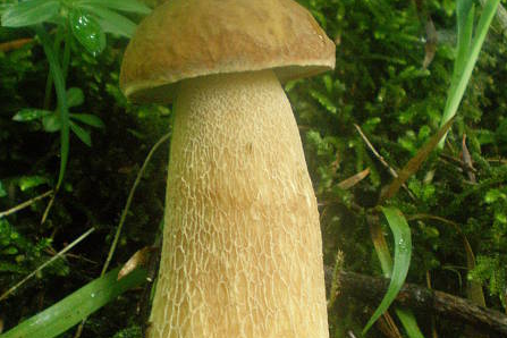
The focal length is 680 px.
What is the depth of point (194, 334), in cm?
18.7
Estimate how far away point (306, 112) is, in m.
0.238
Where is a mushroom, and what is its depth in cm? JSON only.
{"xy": [238, 258], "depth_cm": 19.0}
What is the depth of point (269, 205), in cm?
19.4
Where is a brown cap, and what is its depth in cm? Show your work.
Position in the image: (222, 40)
Edges: (125, 53), (320, 28)
Size in pixels = sqrt((320 - 125)^2 + (53 - 28)^2) = 197 px
Physical size: about 5.2 cm
Depth = focal length * physical size / size in pixels = 680 * 5.2 / 197 = 17.9 cm
